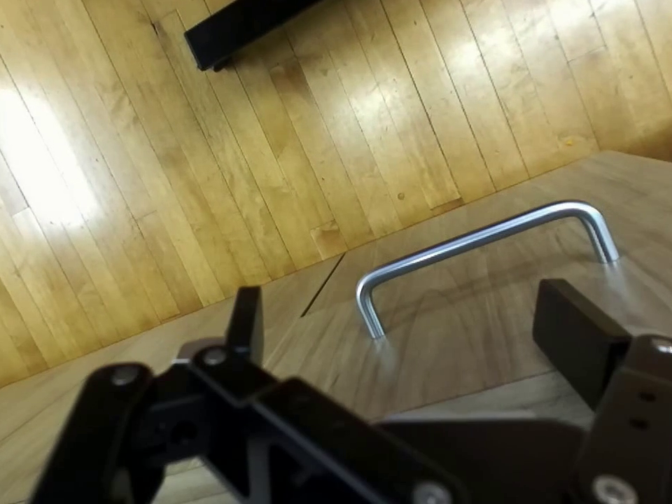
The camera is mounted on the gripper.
How much distance separates the camera from the surface at column 57, row 175? Answer: 105.4 cm
Is the surface at column 444, row 221 further away from the camera than the surface at column 227, row 225? Answer: no
the depth at the surface at column 79, row 19? Answer: 98.3 cm
